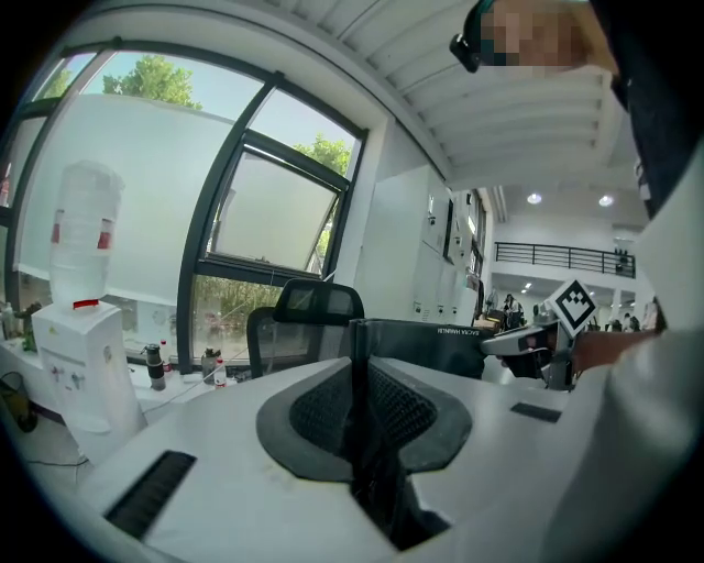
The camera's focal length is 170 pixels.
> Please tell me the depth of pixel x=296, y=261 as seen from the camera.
1403 mm
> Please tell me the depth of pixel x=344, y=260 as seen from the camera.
1196 mm
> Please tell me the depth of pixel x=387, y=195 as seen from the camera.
975 mm
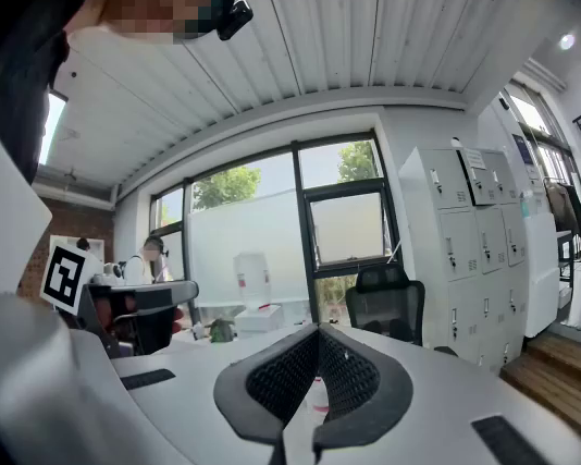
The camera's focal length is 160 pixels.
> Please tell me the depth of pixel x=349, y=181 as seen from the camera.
1628 mm
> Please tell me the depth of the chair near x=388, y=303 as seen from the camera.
862 mm
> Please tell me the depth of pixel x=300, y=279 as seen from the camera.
1658 mm
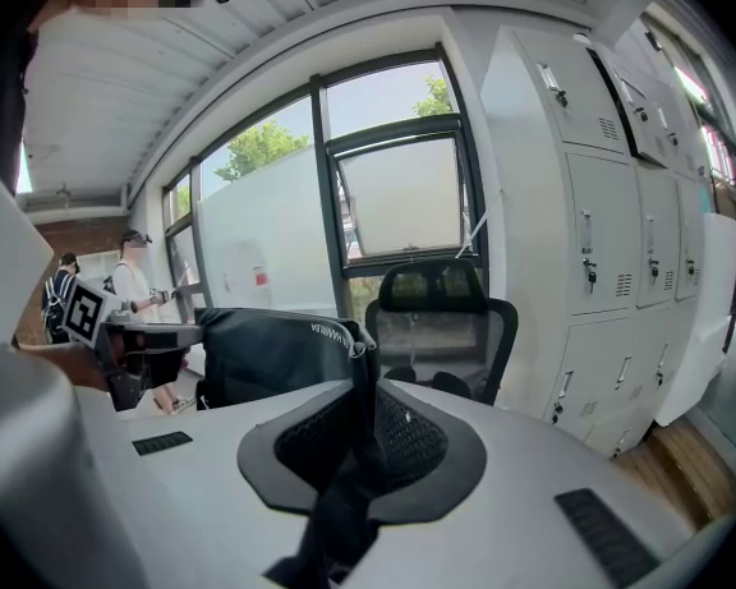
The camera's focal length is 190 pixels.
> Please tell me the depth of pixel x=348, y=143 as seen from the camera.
1035 mm
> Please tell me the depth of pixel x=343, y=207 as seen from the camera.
1239 mm
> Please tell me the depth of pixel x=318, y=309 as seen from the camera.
1431 mm
